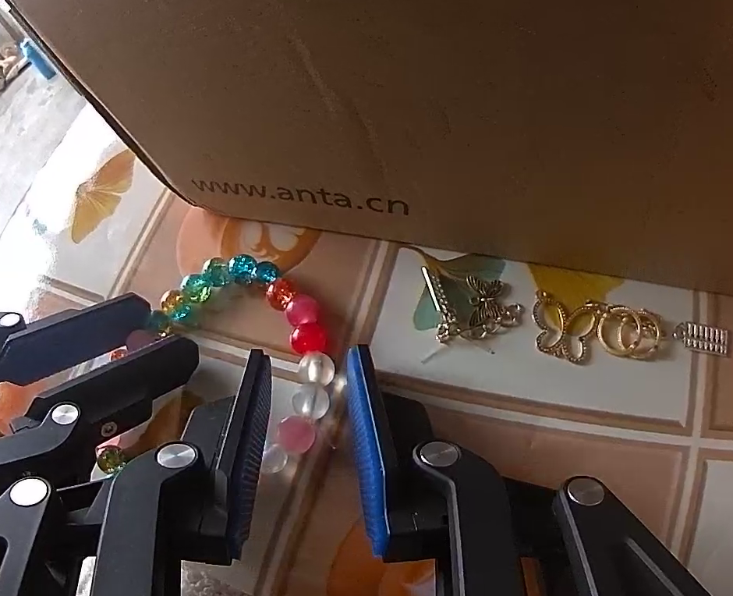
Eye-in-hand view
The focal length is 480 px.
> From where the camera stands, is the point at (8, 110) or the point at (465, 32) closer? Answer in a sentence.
It's the point at (465, 32).
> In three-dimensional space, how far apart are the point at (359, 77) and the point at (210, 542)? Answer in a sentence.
I'd say 3.4 in.
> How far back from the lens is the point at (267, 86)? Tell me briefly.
Somewhere near 3.8 in.
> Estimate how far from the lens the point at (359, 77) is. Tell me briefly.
Somewhere near 3.4 in.
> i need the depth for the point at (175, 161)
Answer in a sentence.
The camera is 5.5 in from the point at (175, 161).
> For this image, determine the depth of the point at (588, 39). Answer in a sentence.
The camera is 2.4 in from the point at (588, 39).
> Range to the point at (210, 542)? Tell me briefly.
2.6 in or so.
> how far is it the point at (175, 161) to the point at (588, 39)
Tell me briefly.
Just about 4.9 in.
